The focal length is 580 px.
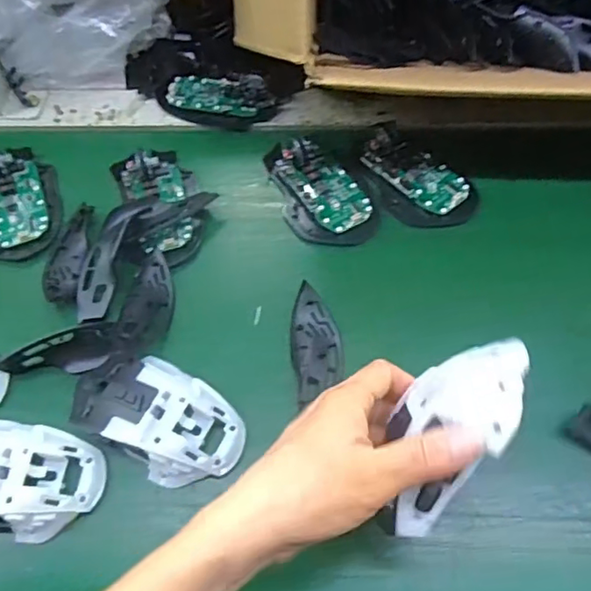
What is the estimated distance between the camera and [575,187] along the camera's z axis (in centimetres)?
46.6

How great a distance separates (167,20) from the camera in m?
0.559

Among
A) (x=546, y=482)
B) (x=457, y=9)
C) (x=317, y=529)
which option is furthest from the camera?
(x=457, y=9)

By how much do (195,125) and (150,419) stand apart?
289 millimetres

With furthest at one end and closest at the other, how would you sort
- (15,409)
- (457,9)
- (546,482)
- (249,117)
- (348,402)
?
(249,117) → (457,9) → (15,409) → (546,482) → (348,402)

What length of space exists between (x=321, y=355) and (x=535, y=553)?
175 mm

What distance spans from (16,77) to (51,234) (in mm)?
189

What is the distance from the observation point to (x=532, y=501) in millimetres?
352

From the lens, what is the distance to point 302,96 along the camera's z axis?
0.540m

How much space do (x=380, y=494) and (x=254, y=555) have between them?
61 mm

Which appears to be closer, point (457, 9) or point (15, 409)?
point (15, 409)

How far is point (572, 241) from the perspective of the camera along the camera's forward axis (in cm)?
44.6

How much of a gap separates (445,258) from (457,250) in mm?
12

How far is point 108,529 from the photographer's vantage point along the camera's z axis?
35.6 centimetres

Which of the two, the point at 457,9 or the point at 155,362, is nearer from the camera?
the point at 155,362

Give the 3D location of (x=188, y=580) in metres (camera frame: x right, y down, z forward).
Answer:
(-0.045, 0.121, 0.244)

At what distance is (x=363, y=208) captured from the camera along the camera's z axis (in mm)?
461

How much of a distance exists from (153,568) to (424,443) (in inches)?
5.23

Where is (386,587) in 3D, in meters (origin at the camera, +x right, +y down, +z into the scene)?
(0.054, 0.174, 0.343)

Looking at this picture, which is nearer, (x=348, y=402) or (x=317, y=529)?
(x=317, y=529)

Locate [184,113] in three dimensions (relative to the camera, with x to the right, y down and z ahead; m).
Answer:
(-0.103, -0.168, 0.532)

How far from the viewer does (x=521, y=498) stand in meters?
0.353

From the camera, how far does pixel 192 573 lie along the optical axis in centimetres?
24.5
